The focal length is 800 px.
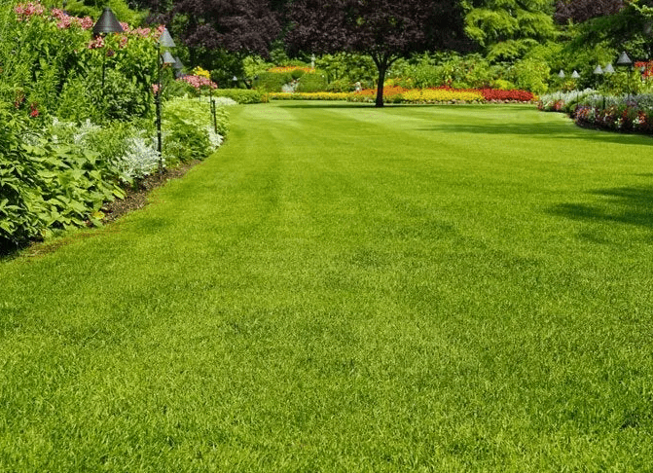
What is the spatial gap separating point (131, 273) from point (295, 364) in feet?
6.74

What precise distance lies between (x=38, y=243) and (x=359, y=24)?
86.9 feet

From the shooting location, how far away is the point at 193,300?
4.71 m

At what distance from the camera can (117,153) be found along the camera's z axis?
870 cm

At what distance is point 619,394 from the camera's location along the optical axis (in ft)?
10.8

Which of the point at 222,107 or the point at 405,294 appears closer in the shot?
the point at 405,294

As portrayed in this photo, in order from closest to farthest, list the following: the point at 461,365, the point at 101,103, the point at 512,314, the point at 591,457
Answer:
the point at 591,457, the point at 461,365, the point at 512,314, the point at 101,103

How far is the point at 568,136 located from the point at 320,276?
523 inches

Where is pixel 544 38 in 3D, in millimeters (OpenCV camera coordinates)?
(11046, -10035, 39904)

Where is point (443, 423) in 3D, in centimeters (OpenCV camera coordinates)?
(44, 70, 307)

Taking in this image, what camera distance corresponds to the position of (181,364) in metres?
3.68

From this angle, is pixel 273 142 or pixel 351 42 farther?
pixel 351 42

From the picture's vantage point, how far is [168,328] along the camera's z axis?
4.20 meters

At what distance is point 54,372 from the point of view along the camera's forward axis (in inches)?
142

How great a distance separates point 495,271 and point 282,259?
149 centimetres

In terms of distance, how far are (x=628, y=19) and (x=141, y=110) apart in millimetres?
14603

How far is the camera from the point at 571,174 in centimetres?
1026

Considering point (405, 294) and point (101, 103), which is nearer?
point (405, 294)

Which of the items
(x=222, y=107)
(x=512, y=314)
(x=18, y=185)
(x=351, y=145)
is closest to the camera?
(x=512, y=314)

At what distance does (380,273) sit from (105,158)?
430cm

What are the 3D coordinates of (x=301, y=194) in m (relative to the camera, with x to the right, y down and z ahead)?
(-0.28, -0.47, 8.90)

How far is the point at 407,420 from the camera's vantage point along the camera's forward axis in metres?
3.09

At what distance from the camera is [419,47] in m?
31.5
